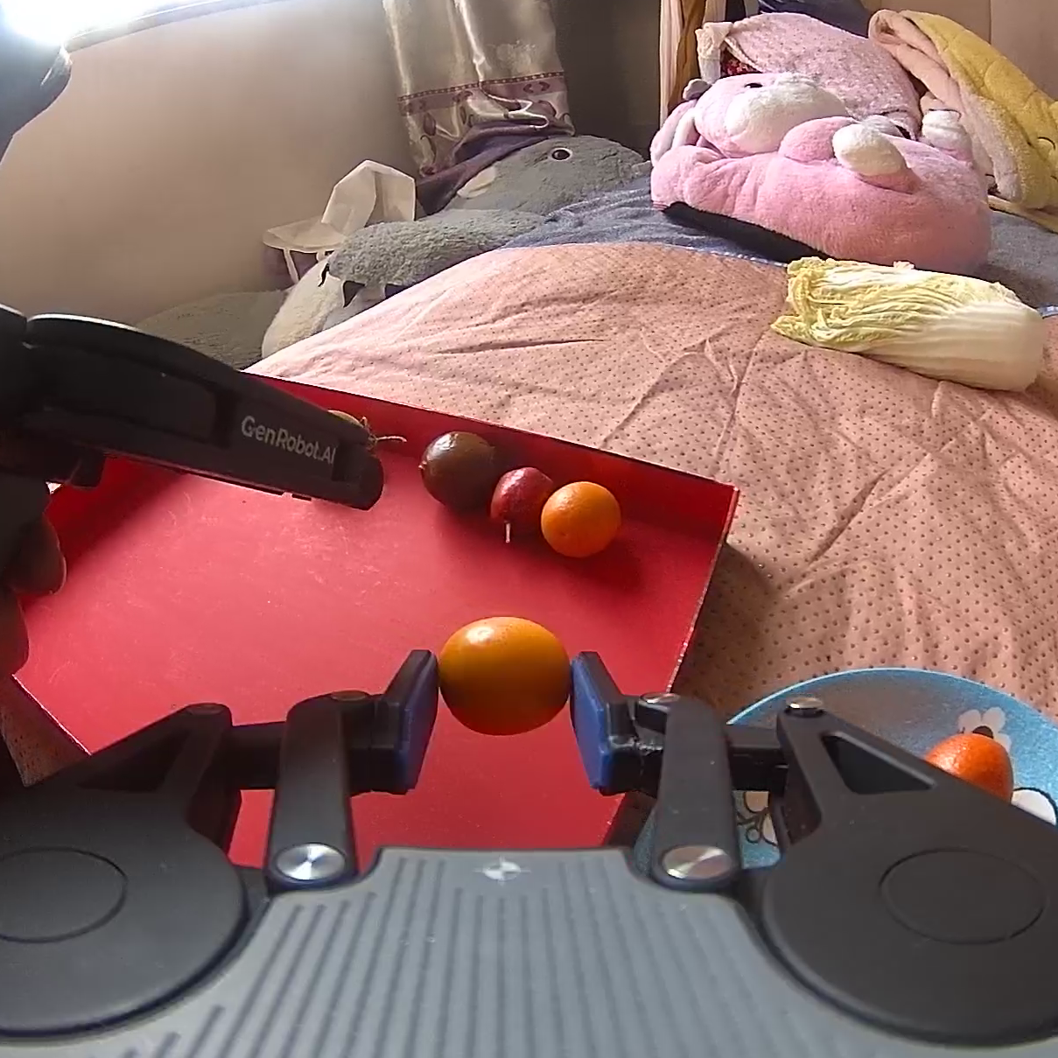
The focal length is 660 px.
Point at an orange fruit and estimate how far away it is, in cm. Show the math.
Pixel: (503, 670)
Endpoints: (504, 617), (504, 734)
Size in pixels = 734 - 617 = 117 px
Real size: about 2.5 cm
Distance = focal length * real size / size in pixels = 660 * 2.5 / 117 = 14.1 cm
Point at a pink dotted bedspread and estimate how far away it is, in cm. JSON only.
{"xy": [1019, 544], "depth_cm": 26.3}
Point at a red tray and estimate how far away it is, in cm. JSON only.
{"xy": [255, 603], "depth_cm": 28.8}
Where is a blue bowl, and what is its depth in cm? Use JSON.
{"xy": [907, 706], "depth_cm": 20.8}
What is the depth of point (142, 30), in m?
0.854
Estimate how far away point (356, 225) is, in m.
1.173
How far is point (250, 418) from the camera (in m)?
0.115
